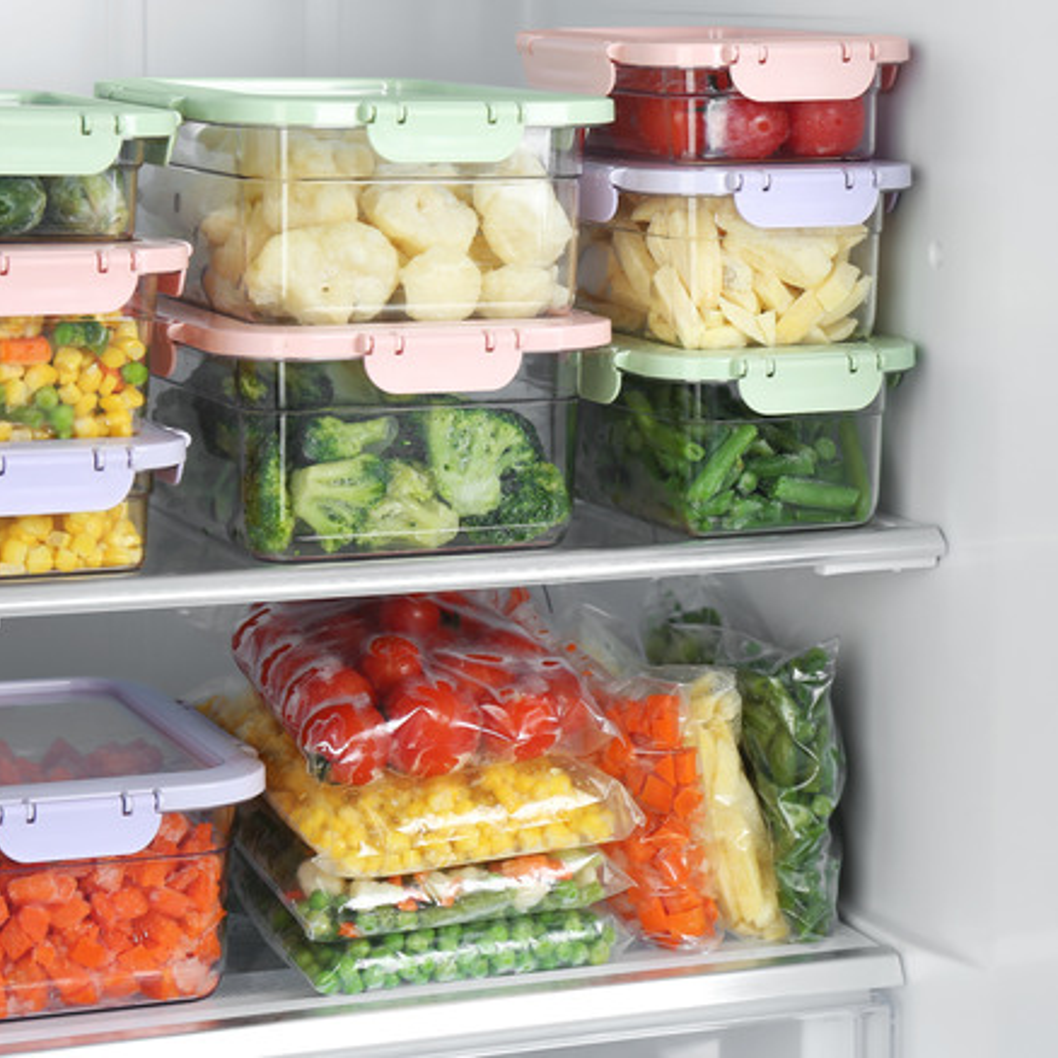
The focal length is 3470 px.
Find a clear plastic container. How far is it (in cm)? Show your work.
Location: (368, 196)
Edges: (146, 182), (571, 211)
Size in the image = √((571 - 146)² + (211 - 182)²) = 426 px
Actual size ≈ 16.7 cm
Depth = focal length × actual size / size in the image = 3470 × 16.7 / 426 = 136.0 cm
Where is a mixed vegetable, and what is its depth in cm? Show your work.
Location: (419, 890)
Edges: (259, 875), (621, 885)
Size in the image = √((621 - 259)² + (885 - 875)²) = 362 px
Actual size ≈ 15.0 cm
Depth = focal length × actual size / size in the image = 3470 × 15.0 / 362 = 143.8 cm
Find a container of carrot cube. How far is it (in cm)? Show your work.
Location: (73, 849)
Edges: (13, 1018), (129, 684)
Size in the image = √((129 - 13)² + (1018 - 684)²) = 354 px
Actual size ≈ 14.1 cm
Depth = focal length × actual size / size in the image = 3470 × 14.1 / 354 = 138.2 cm
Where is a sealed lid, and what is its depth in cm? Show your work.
Location: (373, 112)
Edges: (97, 88), (605, 121)
Size in the image = √((605 - 97)² + (121 - 88)²) = 509 px
Actual size ≈ 19.8 cm
Depth = focal length × actual size / size in the image = 3470 × 19.8 / 509 = 135.0 cm
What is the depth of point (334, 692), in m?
1.430
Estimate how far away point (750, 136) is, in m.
1.435
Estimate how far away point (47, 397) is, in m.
1.330
